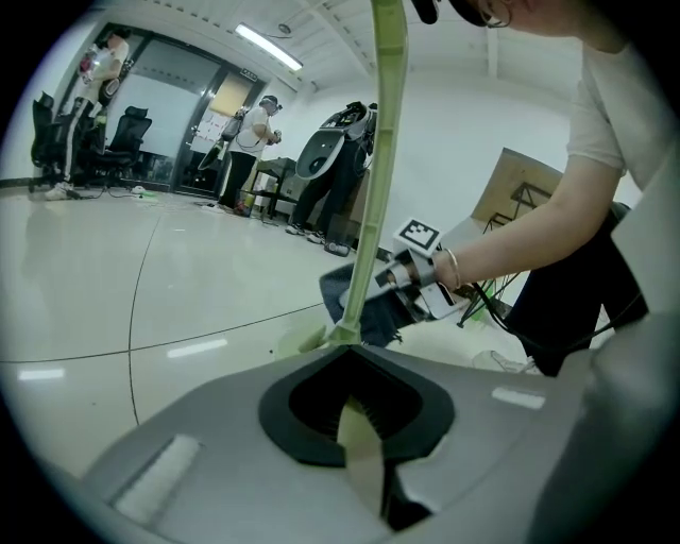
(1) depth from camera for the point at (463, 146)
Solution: about 111.9 cm
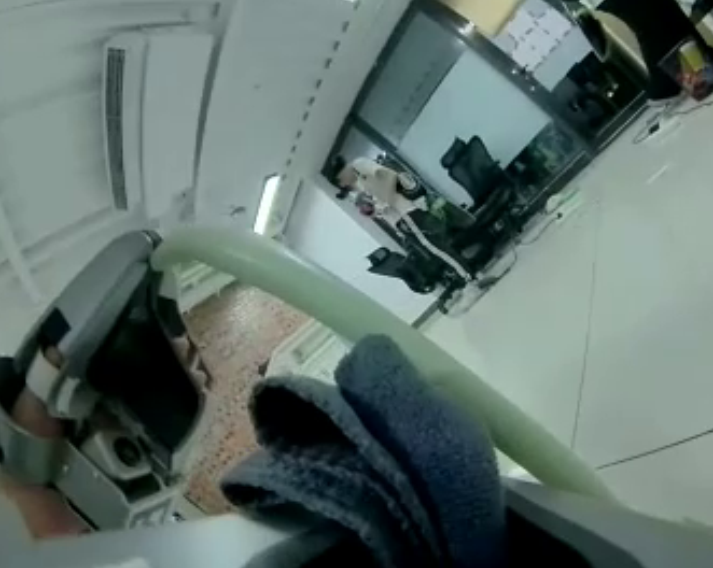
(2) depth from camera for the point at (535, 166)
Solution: about 303.3 cm
